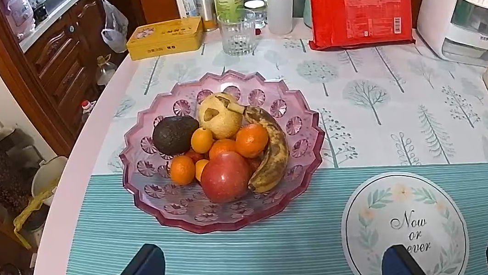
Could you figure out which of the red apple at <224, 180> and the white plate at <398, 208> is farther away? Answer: the white plate
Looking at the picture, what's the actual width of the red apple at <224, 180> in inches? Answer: approximately 2.4 in
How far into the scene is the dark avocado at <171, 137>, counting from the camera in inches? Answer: approximately 14.5 in
